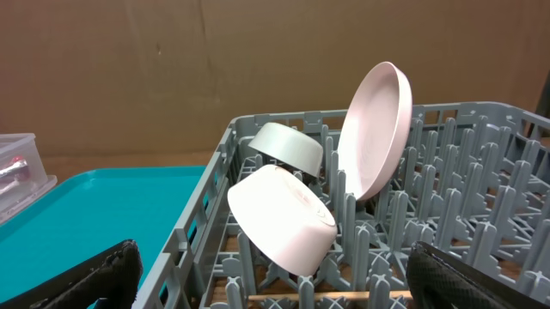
Would a move to the left bring the gripper in line with the pink plate seen at x=376, y=123?
Answer: No
Would a 16 centimeters advance of the TCP along its approach vector fall short of the pink plate seen at x=376, y=123?
Answer: Yes
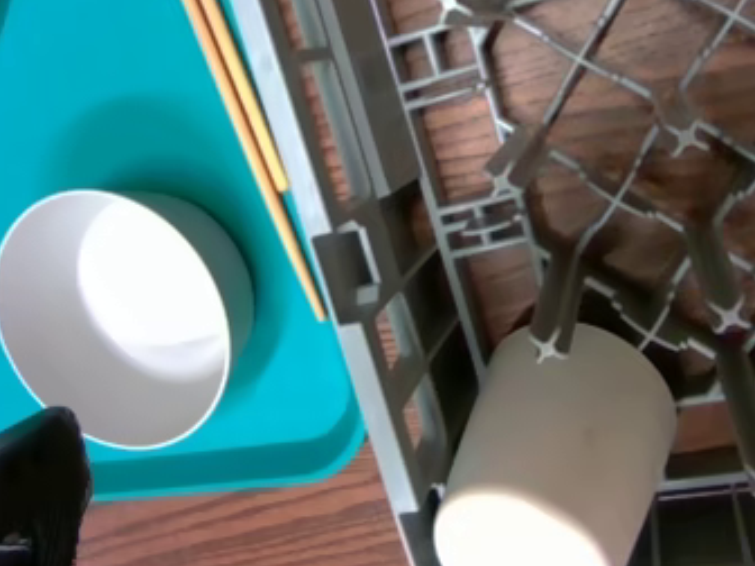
Would a move to the left bring the gripper in line with the cup seen at x=124, y=302?
Answer: Yes
Would a 10 centimeters advance of the TCP along its approach vector fall short of the grey dish rack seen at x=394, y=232?
Answer: Yes
